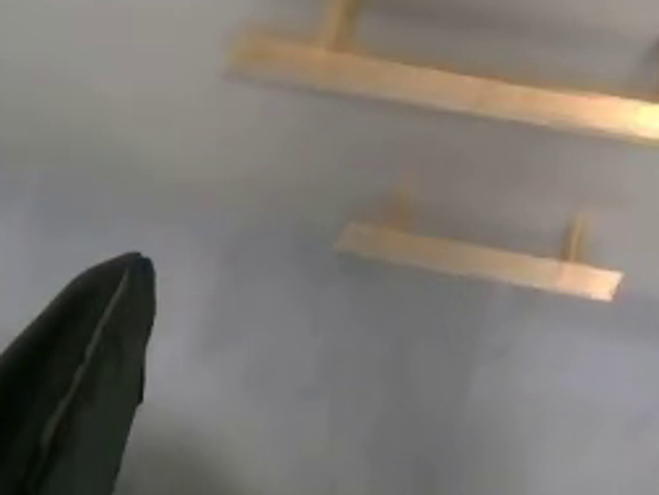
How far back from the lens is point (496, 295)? Relative to the camera, point (496, 295) sits at a depth of 59.0 cm.
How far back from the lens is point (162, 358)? Relative to the camera, point (162, 358) sits at a depth of 64.3 cm.
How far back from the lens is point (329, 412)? Relative to the camera, point (329, 412) sits at a depth of 60.8 cm.
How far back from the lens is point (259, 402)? Relative to the camera, point (259, 402) sits at a depth of 62.0 cm.
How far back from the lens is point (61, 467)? Relative to the camera, point (61, 467) sits at a depth of 10.3 cm.
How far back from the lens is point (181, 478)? Relative to the camera, point (181, 478) sits at a depth of 62.8 cm.
